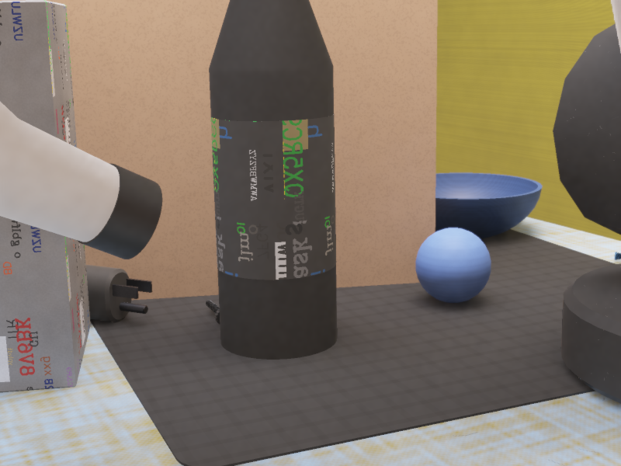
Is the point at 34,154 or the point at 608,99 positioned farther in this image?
the point at 608,99

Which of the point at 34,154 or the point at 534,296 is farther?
the point at 534,296

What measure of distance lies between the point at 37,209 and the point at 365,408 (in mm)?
165

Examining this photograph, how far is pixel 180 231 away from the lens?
54.8 cm

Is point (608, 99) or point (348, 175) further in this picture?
point (348, 175)

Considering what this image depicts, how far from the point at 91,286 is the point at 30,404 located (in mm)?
107

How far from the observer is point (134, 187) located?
319mm

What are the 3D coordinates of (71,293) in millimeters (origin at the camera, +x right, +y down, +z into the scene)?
(-109, 28, 426)

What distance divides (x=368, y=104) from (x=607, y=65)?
0.550 feet

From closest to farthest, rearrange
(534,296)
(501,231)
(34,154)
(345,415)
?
1. (34,154)
2. (345,415)
3. (534,296)
4. (501,231)

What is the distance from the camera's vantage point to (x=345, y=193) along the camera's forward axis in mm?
558

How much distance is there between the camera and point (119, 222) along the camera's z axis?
12.37 inches

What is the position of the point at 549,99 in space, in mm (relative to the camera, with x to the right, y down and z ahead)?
(271, -150, 1052)

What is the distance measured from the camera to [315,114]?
433 millimetres

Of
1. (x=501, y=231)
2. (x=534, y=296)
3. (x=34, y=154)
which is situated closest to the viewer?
(x=34, y=154)

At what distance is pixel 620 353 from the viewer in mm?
382

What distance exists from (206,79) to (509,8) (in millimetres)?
658

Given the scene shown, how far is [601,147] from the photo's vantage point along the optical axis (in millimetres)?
405

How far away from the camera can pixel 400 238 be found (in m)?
0.569

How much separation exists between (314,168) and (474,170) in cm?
78.3

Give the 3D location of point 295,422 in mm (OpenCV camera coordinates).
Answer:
(-6, 77, 379)

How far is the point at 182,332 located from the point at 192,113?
0.128 meters

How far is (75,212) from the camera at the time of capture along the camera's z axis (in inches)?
12.04
